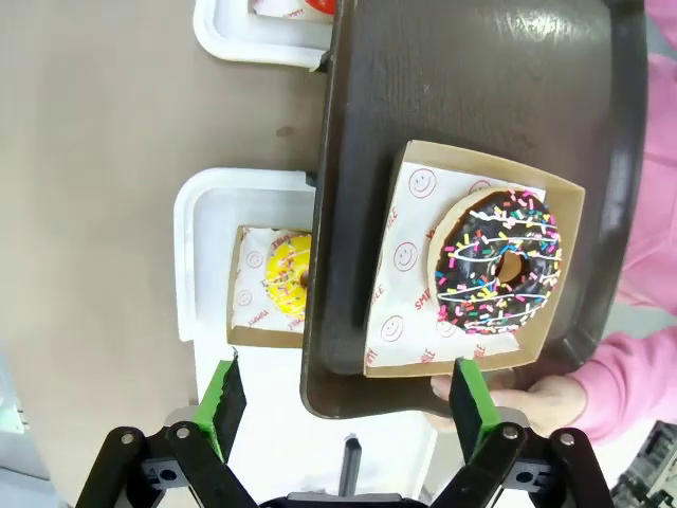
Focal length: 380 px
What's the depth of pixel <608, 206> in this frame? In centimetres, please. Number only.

28.3

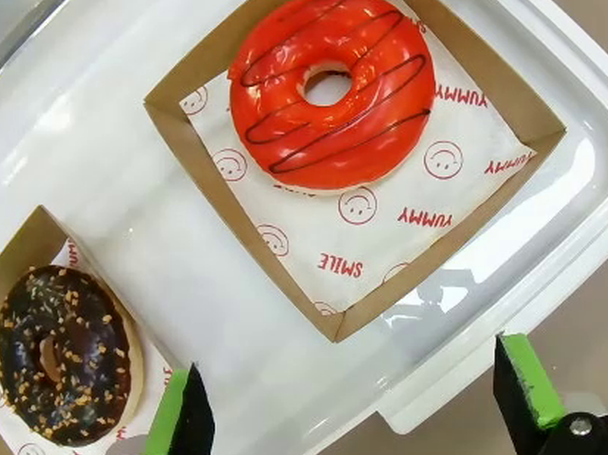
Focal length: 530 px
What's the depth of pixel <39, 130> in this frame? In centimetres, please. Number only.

28.8

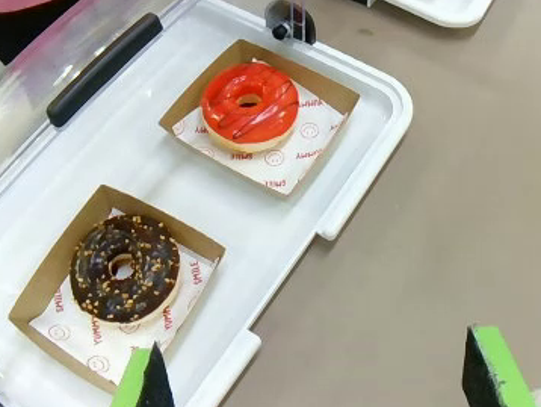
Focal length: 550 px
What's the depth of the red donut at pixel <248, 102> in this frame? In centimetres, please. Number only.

50.0

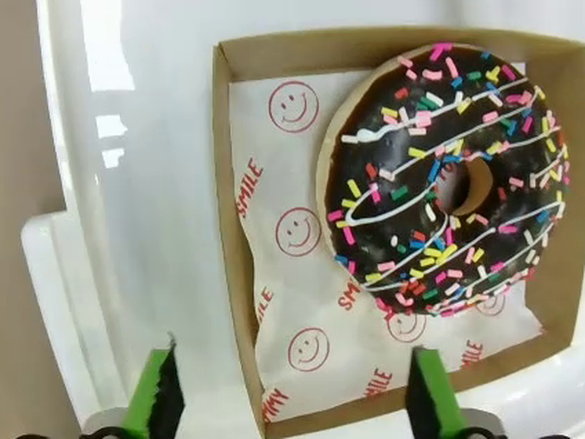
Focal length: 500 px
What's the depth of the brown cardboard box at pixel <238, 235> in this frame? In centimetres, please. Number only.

16.1

